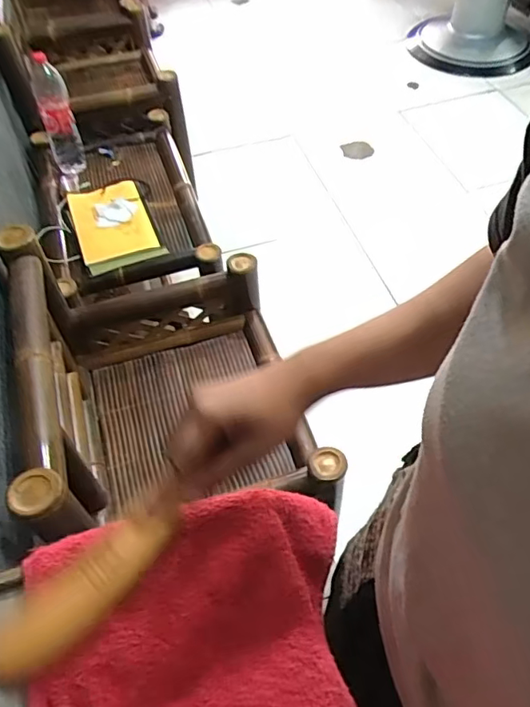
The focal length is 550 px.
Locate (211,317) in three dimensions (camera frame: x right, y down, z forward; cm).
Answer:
(-12.8, -8.5, 131.9)

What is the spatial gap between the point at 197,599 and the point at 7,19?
1.705 meters

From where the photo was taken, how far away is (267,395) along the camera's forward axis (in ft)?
1.256

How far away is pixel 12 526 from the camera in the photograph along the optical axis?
0.742m

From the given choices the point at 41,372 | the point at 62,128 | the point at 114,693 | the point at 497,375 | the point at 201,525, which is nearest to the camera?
the point at 497,375

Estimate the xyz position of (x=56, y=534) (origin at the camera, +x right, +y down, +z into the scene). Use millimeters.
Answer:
(-298, 259, 779)

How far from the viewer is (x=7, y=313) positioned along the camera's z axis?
0.976 metres

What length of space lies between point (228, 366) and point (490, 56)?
6.350ft

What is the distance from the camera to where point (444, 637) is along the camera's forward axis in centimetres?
27.2

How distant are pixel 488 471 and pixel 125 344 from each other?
111.8 centimetres

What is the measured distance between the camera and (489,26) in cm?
226.0

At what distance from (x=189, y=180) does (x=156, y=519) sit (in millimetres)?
1319

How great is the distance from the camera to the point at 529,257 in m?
0.216

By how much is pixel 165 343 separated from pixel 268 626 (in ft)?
3.013

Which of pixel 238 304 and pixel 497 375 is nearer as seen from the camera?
pixel 497 375

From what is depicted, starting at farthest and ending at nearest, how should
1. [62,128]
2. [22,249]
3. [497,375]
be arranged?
[62,128], [22,249], [497,375]

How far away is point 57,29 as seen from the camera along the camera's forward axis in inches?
67.32

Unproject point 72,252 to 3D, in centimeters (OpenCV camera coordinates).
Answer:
(-47.3, -24.8, 136.4)

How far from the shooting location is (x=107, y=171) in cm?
154.3

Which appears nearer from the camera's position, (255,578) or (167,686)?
(167,686)

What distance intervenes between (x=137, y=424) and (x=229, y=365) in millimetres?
242

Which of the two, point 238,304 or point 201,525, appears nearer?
point 201,525

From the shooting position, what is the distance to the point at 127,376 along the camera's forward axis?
3.997 feet
